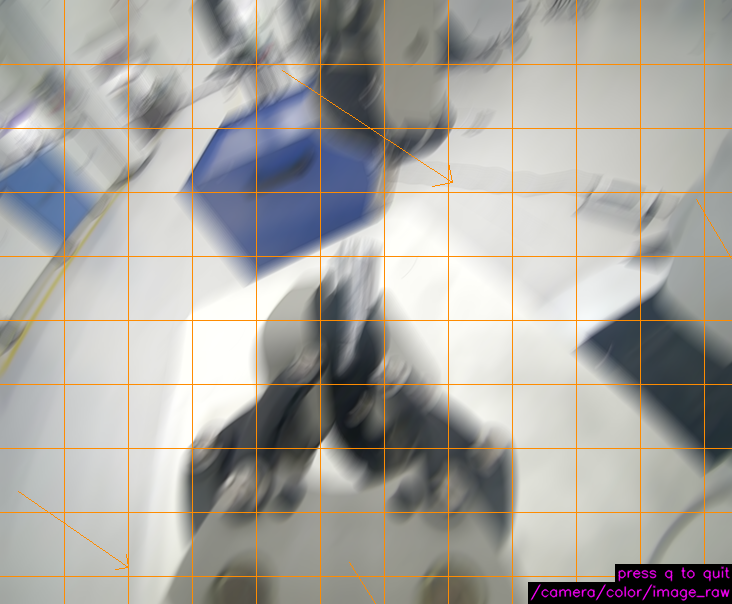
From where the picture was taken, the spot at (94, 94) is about 4.05m away.
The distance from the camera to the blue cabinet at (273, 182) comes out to 0.57m.
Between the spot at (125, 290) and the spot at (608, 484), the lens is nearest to the spot at (608, 484).
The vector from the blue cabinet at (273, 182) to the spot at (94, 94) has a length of 6.25m.
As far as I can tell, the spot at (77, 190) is 3.76m from the camera.
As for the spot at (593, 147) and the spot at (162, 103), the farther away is the spot at (162, 103).
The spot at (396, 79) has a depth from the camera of 0.09m.
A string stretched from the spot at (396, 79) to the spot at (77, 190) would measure 5.72m.
